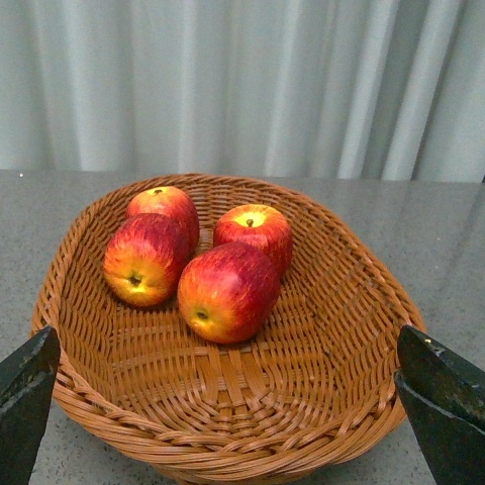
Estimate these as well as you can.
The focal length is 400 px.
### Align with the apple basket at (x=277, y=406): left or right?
right

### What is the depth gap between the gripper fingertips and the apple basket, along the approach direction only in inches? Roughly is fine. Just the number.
4

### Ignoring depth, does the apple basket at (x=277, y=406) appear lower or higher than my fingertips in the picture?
lower

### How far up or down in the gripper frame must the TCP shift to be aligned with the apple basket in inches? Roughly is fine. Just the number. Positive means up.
-6

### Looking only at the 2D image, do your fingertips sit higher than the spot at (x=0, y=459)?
yes

